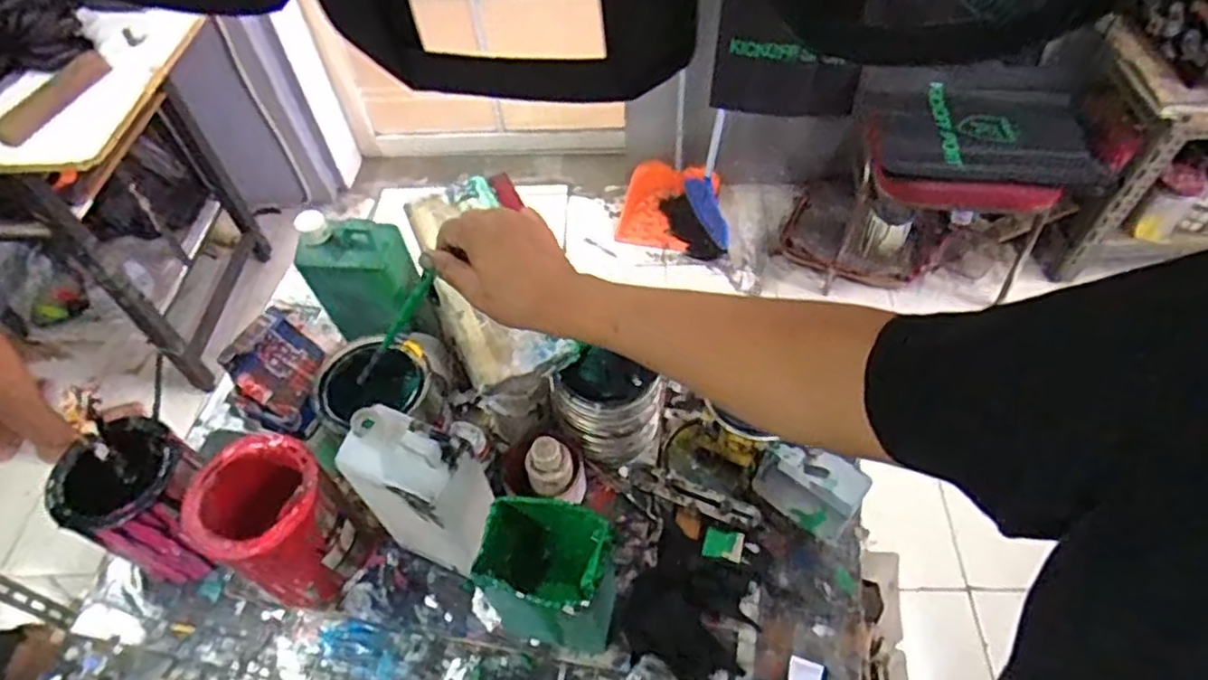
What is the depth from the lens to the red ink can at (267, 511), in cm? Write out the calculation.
Edges: (205, 463), (355, 573)
Physical span across the line of sight ≈ 17.3 cm
Span in pixels = sqrt((355 - 205)^2 + (573 - 463)^2) = 186 px
Focal length ≈ 700 px
Depth = focal length * physical span / span in pixels = 700 * 17.3 / 186 = 65.1 cm
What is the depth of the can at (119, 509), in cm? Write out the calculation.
Edges: (53, 467), (214, 567)
Physical span across the line of sight ≈ 18.1 cm
Span in pixels = sqrt((214 - 53)^2 + (567 - 467)^2) = 190 px
Depth = focal length * physical span / span in pixels = 700 * 18.1 / 190 = 66.7 cm
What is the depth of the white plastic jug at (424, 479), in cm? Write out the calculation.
Edges: (338, 451), (487, 519)
Physical span across the line of sight ≈ 14.2 cm
Span in pixels = sqrt((487 - 338)^2 + (519 - 451)^2) = 164 px
Depth = focal length * physical span / span in pixels = 700 * 14.2 / 164 = 60.6 cm
